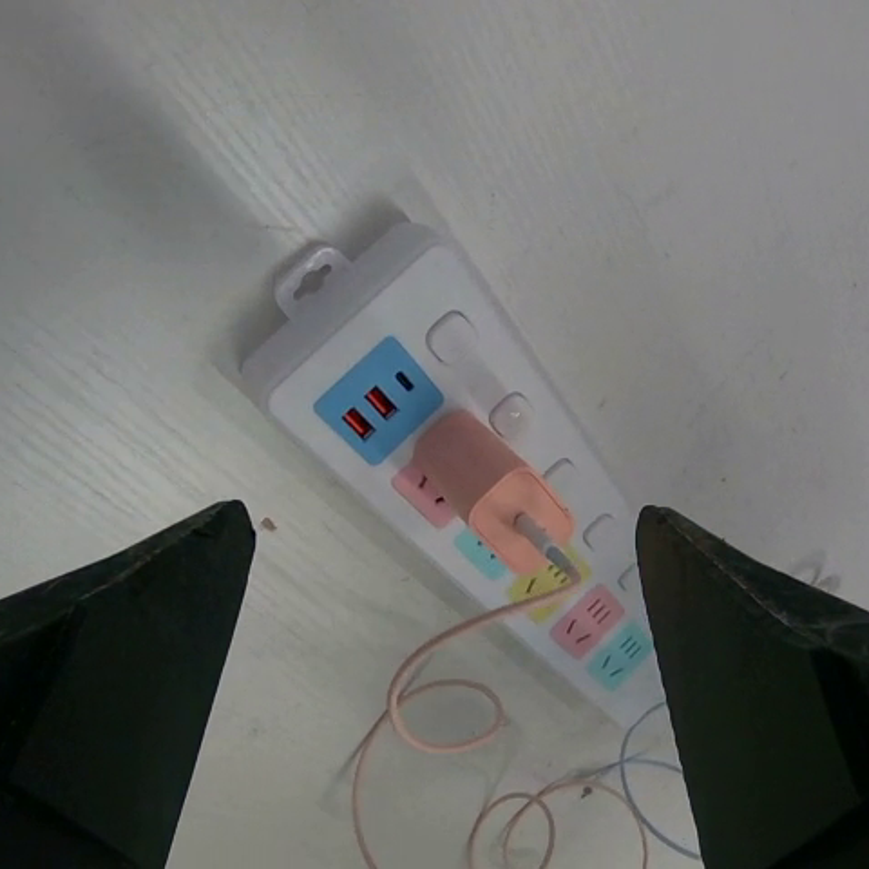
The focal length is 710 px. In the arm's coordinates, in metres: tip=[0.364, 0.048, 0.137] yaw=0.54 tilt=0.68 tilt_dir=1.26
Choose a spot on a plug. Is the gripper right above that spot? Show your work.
Plug: pixel (477, 471)
Spot straight below the gripper: (303, 388)
Offset right in the image ≈ 0.042 m
Offset up in the image ≈ -0.025 m
Image right, in the arm's axes = (cos(yaw), sin(yaw)) = (cos(0.54), sin(0.54)) = (0.858, 0.514)
Image up, in the arm's axes = (-sin(yaw), cos(yaw)) = (-0.514, 0.858)
Move = offset right * image right + offset up * image up = 0.042 * (0.858, 0.514) + (-0.025) * (-0.514, 0.858) = (0.049, 0.000) m
Goal = tip + move = (0.364, 0.048) + (0.049, 0.000) = (0.413, 0.048) m
Length of the move = sqrt(0.049^2 + 0.000^2) = 0.049 m
Lined up (within 0.02 m)? 0.049 >= 0.02, so no
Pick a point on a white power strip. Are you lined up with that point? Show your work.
White power strip: pixel (404, 339)
Spot straight below the gripper: (303, 388)
Offset right in the image ≈ 0.034 m
Offset up in the image ≈ 0.010 m
Image right, in the arm's axes = (cos(yaw), sin(yaw)) = (cos(0.54), sin(0.54)) = (0.858, 0.514)
Image up, in the arm's axes = (-sin(yaw), cos(yaw)) = (-0.514, 0.858)
Move = offset right * image right + offset up * image up = 0.034 * (0.858, 0.514) + 0.010 * (-0.514, 0.858) = (0.024, 0.026) m
Goal = tip + move = (0.364, 0.048) + (0.024, 0.026) = (0.388, 0.074) m
Length of the move = sqrt(0.024^2 + 0.026^2) = 0.035 m
Lined up (within 0.02 m)? 0.035 >= 0.02, so no
